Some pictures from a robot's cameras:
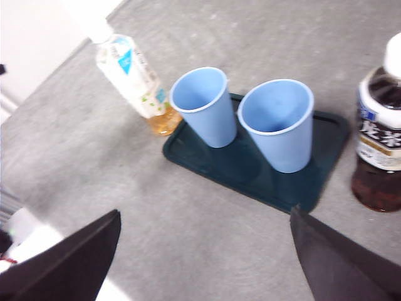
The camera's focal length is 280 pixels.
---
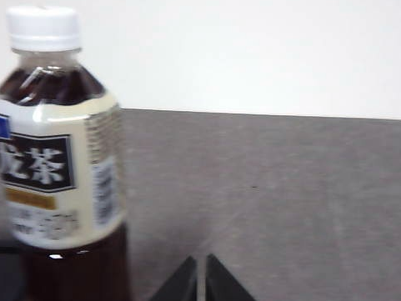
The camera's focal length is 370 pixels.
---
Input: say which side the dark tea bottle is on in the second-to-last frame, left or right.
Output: right
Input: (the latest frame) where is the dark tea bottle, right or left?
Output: left
